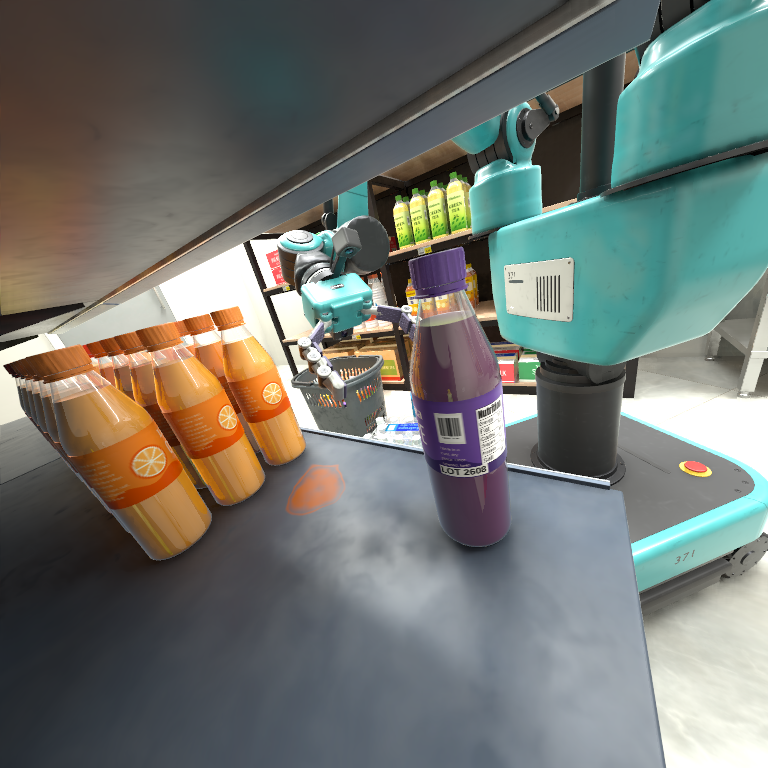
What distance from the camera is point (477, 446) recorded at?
0.592 feet

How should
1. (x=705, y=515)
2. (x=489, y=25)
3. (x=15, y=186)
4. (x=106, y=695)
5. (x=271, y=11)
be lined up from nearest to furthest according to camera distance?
(x=271, y=11) → (x=489, y=25) → (x=15, y=186) → (x=106, y=695) → (x=705, y=515)

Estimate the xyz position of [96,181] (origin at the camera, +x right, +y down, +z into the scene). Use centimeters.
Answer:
(-18.6, -13.1, 17.8)

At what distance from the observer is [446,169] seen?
1.625 metres

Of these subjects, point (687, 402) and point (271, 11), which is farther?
point (687, 402)

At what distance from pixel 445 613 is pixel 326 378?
0.215m

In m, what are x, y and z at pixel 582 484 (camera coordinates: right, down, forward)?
(0.181, 0.092, 0.251)

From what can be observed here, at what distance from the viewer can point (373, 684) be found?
161mm

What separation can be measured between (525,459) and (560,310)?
431 millimetres

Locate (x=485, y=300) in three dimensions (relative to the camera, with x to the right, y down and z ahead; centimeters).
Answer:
(68.2, -56.1, 185.3)

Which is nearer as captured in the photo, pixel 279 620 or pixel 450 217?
pixel 279 620

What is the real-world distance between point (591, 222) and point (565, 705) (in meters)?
0.506

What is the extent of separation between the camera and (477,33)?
0.135m

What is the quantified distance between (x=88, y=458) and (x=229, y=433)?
11.1 centimetres

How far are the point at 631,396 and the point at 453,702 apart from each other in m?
1.568

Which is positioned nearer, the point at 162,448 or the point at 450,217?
the point at 162,448

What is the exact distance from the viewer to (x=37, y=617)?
0.255 meters

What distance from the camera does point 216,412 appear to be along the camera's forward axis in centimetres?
30.4

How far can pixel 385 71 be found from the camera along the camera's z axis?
0.475 ft

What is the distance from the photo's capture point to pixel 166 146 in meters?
0.161

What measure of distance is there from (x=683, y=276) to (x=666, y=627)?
0.693m

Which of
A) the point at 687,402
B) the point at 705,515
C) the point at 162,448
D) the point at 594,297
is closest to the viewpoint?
the point at 162,448

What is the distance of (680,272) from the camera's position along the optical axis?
0.344m
